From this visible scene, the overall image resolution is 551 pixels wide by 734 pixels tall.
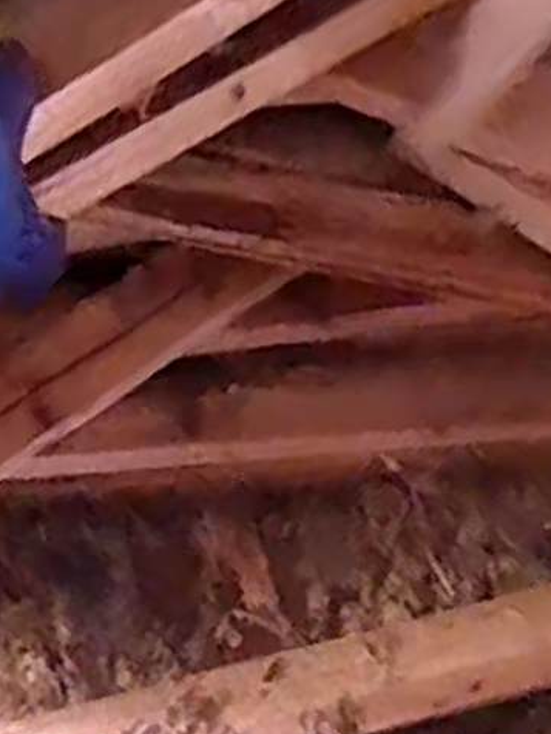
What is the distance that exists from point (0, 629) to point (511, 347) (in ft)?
1.09

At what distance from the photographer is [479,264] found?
61.2 cm

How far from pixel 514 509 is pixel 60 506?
25.6cm

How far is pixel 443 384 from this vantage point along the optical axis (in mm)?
662

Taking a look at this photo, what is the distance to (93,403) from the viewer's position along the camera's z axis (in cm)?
60.0

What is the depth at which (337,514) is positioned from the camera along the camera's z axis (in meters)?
0.65

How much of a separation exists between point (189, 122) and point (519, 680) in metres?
0.32

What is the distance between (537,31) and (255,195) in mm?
166

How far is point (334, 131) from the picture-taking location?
23.30 inches

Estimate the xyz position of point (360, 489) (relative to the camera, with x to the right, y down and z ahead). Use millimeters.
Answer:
(48, 72, 653)

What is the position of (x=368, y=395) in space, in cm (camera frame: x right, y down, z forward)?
(5.2, 1.8, 65.4)

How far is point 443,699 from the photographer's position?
564 mm

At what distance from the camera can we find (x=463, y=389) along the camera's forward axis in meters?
0.66

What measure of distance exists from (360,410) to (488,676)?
6.47 inches

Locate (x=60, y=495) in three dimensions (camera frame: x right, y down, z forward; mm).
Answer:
(-121, 73, 622)

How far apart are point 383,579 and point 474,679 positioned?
8.5 cm

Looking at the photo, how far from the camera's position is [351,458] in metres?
0.63

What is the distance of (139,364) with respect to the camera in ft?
2.02
